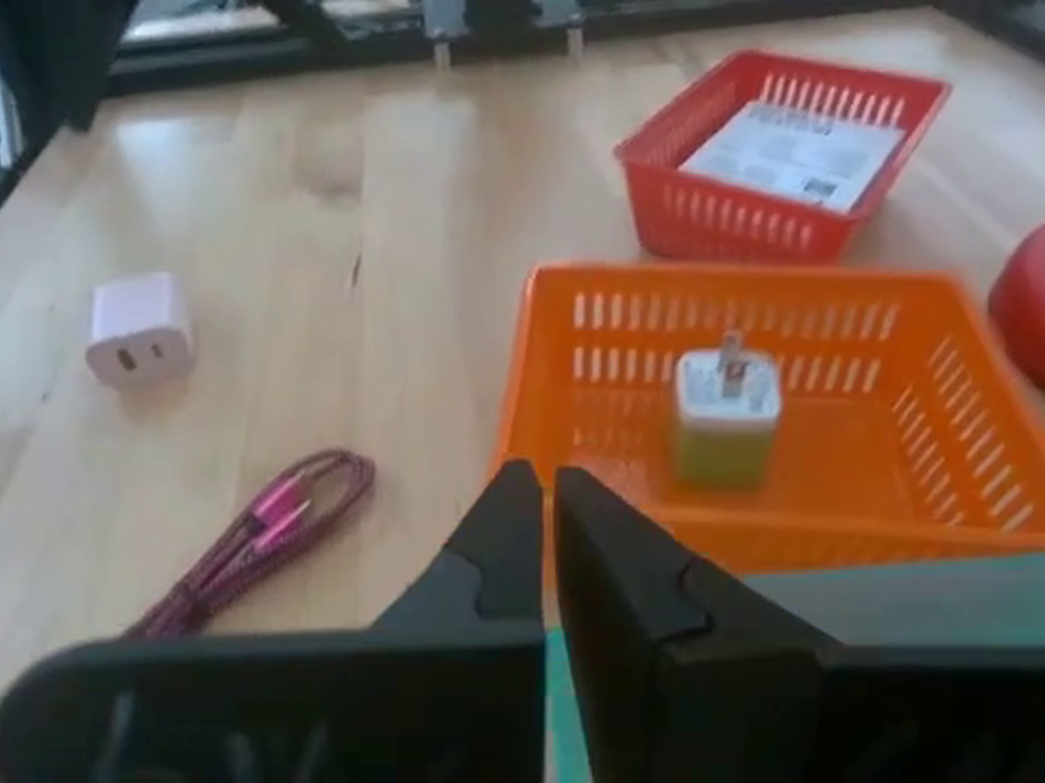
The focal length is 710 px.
Is the breadth of the plug at (x=730, y=420) smaller than 2.3 centimeters? Answer: No
The plug at (x=730, y=420): how long? Measure in cm. Number only. Answer: 5.5
From this vantage point, how far off is the orange basket at (x=893, y=466)? Measure in cm. Number only. Answer: 26.2
